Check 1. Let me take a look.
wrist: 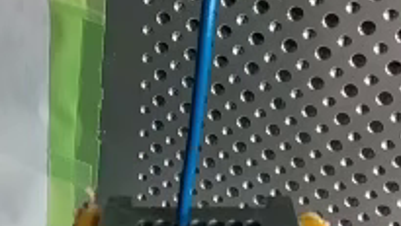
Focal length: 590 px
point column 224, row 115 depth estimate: 39 cm
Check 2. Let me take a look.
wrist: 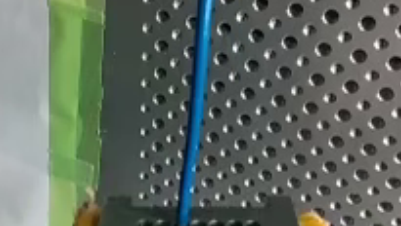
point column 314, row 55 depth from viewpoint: 35 cm
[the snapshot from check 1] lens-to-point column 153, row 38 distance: 38 cm
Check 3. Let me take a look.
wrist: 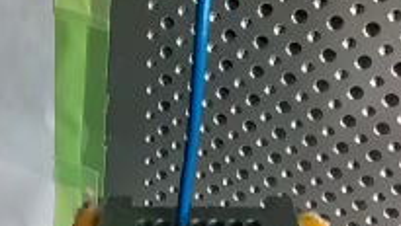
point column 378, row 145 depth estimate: 36 cm
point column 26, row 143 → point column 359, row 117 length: 26 cm
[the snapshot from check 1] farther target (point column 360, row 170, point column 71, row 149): point column 71, row 149
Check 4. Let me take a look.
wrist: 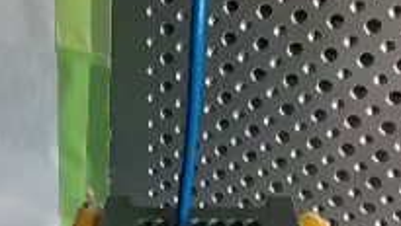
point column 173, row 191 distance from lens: 43 cm
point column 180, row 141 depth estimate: 41 cm
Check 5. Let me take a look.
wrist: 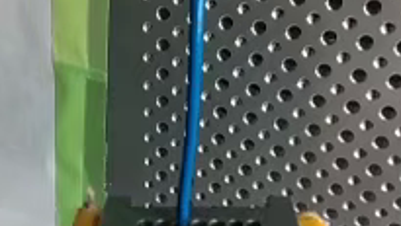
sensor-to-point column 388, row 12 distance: 32 cm
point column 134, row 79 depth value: 39 cm
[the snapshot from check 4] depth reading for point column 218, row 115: 39 cm
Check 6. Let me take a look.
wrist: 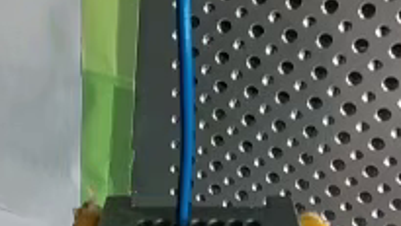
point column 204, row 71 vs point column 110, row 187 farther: point column 110, row 187
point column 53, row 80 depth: 42 cm
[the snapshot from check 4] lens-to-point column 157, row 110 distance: 40 cm
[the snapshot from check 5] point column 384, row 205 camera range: 38 cm
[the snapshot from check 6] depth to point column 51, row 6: 40 cm
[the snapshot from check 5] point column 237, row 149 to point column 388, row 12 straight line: 13 cm
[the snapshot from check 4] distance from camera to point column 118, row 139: 42 cm
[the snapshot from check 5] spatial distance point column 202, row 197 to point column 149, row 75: 10 cm
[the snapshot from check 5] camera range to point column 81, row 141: 43 cm
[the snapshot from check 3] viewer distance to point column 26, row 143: 47 cm
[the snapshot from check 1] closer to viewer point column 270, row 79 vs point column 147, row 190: point column 270, row 79
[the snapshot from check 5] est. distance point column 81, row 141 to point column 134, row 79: 7 cm
